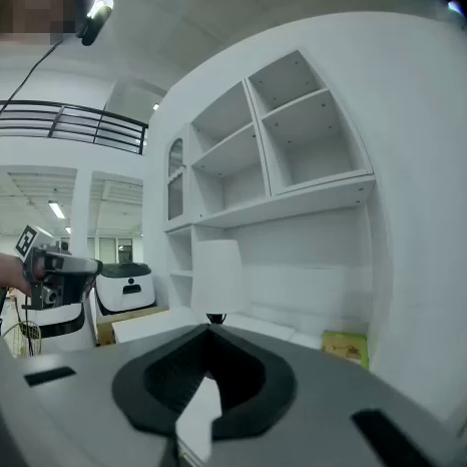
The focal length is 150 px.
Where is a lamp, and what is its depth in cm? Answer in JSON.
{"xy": [216, 279], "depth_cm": 34.8}
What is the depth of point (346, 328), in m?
0.436
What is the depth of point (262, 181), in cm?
70.0
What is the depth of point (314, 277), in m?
0.560
